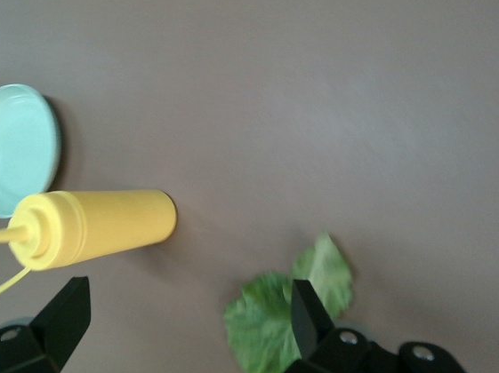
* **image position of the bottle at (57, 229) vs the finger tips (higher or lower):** higher
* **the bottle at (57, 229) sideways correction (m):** 0.109 left
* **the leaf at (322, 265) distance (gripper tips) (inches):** 7.0
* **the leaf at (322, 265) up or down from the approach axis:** down
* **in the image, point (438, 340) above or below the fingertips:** below
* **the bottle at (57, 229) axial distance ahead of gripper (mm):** 96
